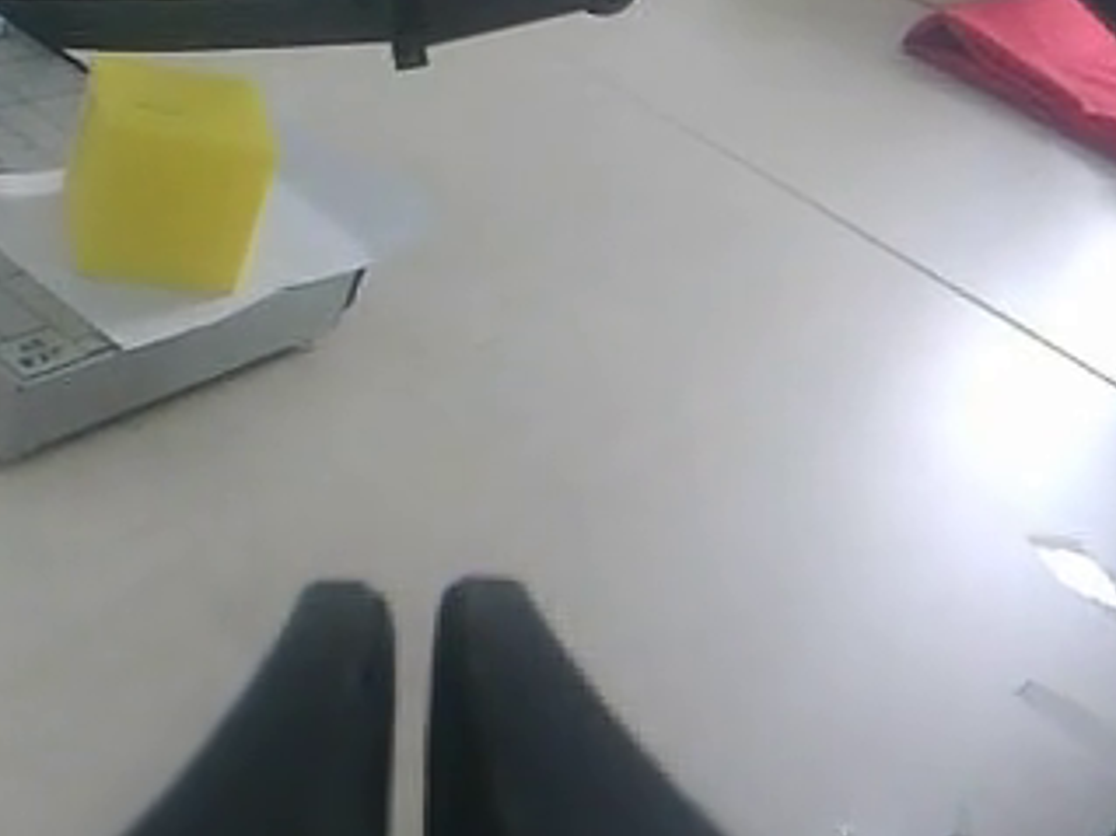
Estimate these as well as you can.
How wide is the yellow cube from the gripper's point of view? Measure in mm. Return JSON. Answer: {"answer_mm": 71}
what is distance of the yellow cube to the camera
Measure in mm. Return JSON. Answer: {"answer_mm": 593}
What's the depth to the paper at (306, 246)? Measure in mm. Return JSON. Answer: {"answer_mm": 675}
